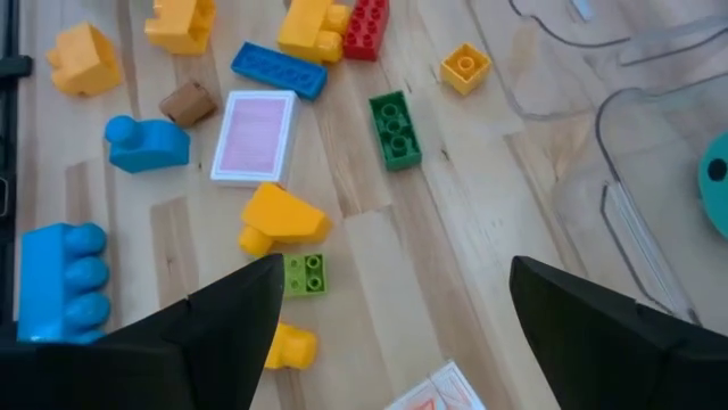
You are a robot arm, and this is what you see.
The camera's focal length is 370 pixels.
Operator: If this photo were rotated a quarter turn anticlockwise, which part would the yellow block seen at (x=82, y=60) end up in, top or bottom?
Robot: bottom
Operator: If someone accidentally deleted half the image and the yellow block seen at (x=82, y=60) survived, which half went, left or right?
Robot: right
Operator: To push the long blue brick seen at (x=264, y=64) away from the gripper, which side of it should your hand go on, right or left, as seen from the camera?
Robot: right
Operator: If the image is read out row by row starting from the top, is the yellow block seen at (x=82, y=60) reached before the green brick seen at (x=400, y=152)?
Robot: yes
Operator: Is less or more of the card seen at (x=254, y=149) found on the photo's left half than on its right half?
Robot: more
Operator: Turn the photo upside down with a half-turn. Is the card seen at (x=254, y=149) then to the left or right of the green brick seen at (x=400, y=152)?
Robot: right
